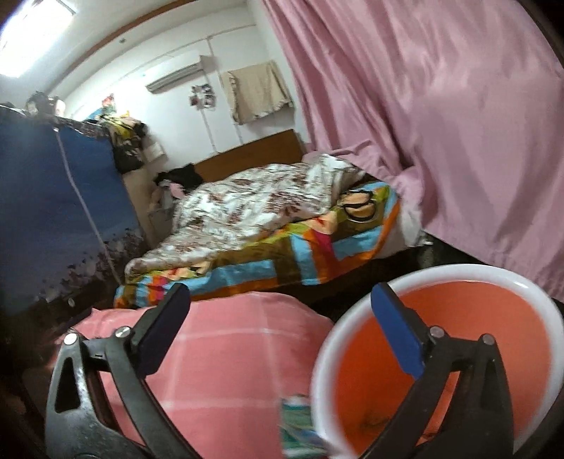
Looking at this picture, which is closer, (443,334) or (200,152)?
(443,334)

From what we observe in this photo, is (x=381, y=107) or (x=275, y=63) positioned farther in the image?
(x=275, y=63)

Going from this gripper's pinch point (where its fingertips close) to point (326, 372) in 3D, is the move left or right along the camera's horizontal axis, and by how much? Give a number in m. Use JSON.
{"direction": "right", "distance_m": 0.045}

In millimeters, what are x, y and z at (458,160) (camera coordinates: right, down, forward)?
(397, -141, 335)

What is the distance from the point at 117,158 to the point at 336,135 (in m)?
1.964

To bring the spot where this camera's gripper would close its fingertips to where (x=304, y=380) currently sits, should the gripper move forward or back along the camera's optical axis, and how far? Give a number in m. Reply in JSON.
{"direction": "forward", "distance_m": 0.050}

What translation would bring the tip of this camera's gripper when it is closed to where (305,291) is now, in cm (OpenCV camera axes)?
(8.7, 17.8, 54.4)

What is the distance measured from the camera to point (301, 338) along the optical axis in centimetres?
25.5

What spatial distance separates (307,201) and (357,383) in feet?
2.448

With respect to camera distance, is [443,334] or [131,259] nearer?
[443,334]

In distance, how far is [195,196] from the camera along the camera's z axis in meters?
1.417

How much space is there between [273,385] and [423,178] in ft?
1.848

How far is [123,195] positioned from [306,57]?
1.921 metres

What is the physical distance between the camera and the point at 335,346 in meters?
0.195

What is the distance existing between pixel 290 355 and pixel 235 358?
0.062m

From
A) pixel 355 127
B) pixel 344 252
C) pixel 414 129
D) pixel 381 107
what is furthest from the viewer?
pixel 355 127

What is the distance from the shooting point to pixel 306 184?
1.035 m

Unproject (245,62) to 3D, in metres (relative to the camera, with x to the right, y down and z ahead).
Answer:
(-0.439, -2.171, 2.285)

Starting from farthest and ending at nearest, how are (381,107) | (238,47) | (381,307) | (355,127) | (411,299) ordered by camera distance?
(238,47), (355,127), (381,107), (411,299), (381,307)

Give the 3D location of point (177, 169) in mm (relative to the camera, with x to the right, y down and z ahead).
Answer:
(-1213, -663, 2370)

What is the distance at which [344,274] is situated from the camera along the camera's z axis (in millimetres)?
693

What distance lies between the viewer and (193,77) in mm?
2229

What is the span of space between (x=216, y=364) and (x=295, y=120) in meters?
2.807

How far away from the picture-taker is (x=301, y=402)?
136 mm

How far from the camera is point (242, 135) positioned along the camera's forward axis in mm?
2541

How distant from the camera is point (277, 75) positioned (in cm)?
225.8

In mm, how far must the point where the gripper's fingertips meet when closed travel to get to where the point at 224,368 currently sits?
135
